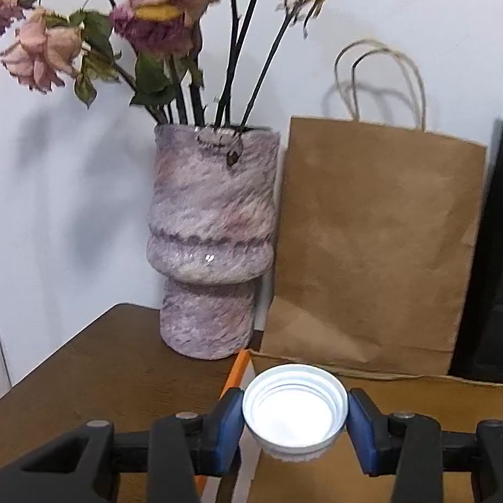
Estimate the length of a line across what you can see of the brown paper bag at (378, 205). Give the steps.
Actual size ≈ 20.5 cm
Opposite edges: (281, 194), (478, 218)
Size in pixels = √((478 - 281)² + (218 - 194)²) = 198 px
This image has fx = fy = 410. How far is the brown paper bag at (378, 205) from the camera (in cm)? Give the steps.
Distance = focal length · actual size / size in pixels = 410 · 20.5 / 198 = 42.4 cm
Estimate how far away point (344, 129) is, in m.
0.382
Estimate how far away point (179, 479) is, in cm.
7.2
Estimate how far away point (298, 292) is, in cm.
44.4
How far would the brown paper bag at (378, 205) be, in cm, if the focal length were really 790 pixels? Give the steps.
Distance = focal length · actual size / size in pixels = 790 · 20.5 / 198 = 81.8 cm
